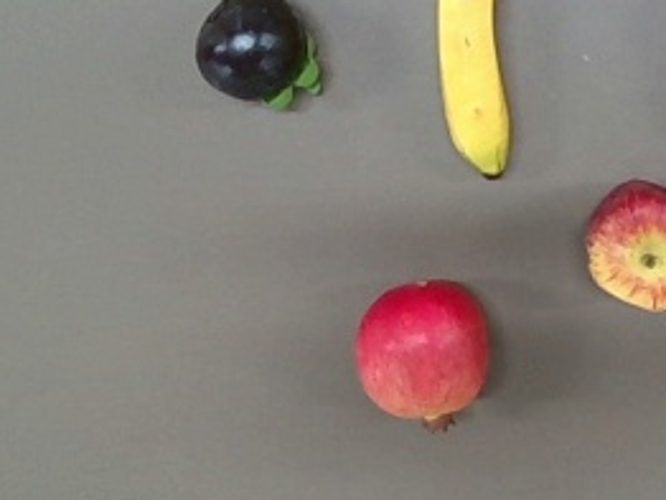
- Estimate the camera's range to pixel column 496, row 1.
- It's about 21.5 in away.
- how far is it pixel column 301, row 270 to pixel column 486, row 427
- Roughly 6.0 in.
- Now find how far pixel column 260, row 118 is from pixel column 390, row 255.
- roughly 4.5 in
